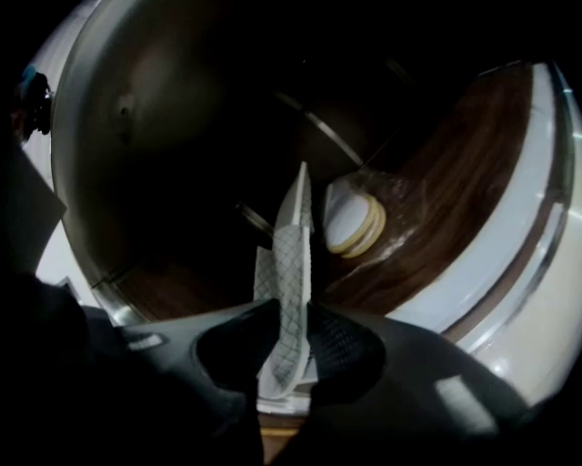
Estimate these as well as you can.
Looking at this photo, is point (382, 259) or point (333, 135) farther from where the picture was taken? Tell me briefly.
Point (333, 135), it's more distant.

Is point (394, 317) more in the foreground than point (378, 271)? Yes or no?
Yes.

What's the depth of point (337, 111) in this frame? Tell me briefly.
Its depth is about 0.294 meters.

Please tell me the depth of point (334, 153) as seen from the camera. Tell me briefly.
About 0.349 meters from the camera.

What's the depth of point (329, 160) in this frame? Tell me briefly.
Roughly 0.359 meters from the viewpoint.

